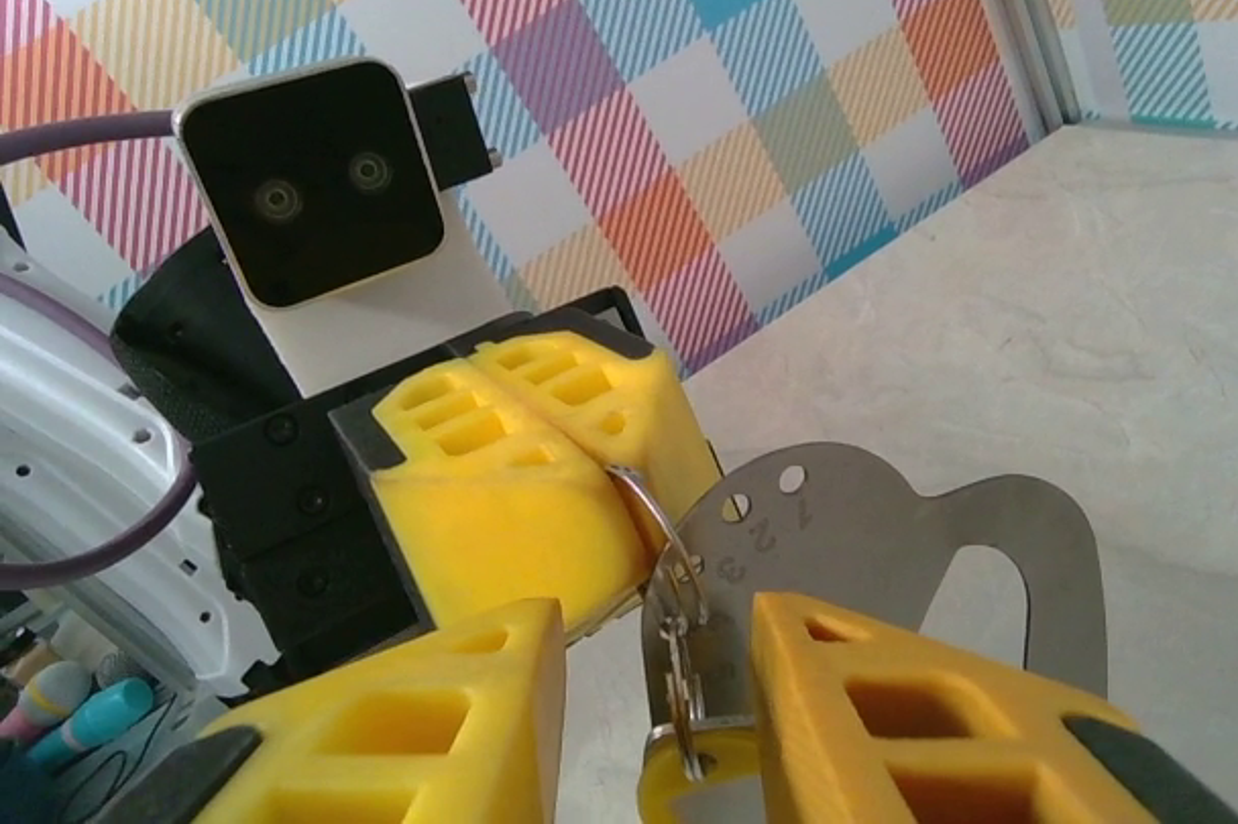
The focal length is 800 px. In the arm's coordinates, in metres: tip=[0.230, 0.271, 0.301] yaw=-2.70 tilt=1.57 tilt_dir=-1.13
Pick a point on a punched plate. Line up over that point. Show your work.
Punched plate: pixel (829, 523)
Going straight down, the gripper lands at: (662, 651)
Error right in the picture ~ 0.023 m
Error up in the picture ~ 0.011 m
Picture right, in the arm's axes = (cos(yaw), sin(yaw)) = (cos(-2.70), sin(-2.70)) = (-0.904, -0.427)
Picture up, in the arm's axes = (-sin(yaw), cos(yaw)) = (0.427, -0.904)
Move = error right * picture right + error up * picture up = 0.023 * (-0.904, -0.427) + 0.011 * (0.427, -0.904) = (-0.016, -0.020) m
Target = tip + move = (0.230, 0.271) + (-0.016, -0.020) = (0.214, 0.251) m
Length of the move = sqrt((-0.016)**2 + (-0.020)**2) = 0.026 m
Lined up before the move (within 0.02 m)? 0.026 >= 0.02, so no
